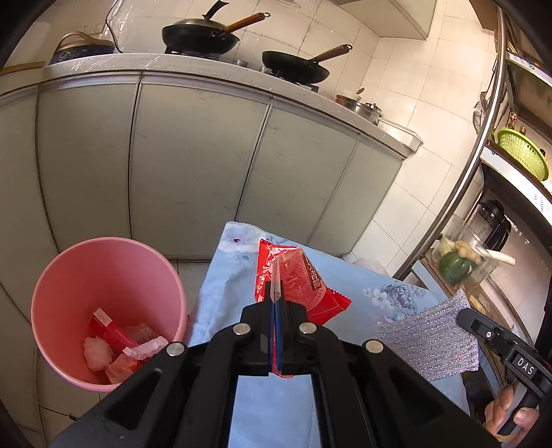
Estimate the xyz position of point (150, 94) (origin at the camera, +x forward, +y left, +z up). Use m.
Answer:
(0.409, 0.335, 0.376)

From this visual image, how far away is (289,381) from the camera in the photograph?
0.20 m

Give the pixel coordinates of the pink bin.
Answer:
(69,275)

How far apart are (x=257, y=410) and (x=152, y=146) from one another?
0.65 meters

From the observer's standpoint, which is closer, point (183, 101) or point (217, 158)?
point (183, 101)

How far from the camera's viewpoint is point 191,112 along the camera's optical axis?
49.3 cm

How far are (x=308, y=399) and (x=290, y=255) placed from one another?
0.18 meters

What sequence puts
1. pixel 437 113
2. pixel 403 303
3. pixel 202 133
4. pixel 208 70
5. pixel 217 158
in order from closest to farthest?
pixel 403 303
pixel 208 70
pixel 202 133
pixel 217 158
pixel 437 113

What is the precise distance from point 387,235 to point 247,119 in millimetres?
908

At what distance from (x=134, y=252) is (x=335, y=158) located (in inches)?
29.50

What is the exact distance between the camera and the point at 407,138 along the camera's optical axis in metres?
0.79

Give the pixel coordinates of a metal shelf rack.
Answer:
(483, 137)

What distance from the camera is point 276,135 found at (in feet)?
2.09

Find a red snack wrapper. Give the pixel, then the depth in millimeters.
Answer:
[296,275], 139 millimeters

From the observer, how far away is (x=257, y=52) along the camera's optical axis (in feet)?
2.69

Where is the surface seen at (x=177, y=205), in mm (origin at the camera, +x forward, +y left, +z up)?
(668, 329, 96)

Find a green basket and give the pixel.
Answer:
(524, 151)

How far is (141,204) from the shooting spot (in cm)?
60.4

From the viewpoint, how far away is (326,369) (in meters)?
0.06

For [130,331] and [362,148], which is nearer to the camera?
[130,331]

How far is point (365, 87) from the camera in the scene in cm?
107.6

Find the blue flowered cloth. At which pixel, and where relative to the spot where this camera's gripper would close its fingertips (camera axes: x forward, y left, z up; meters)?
(345, 285), offset (0.234, -0.129, -0.060)
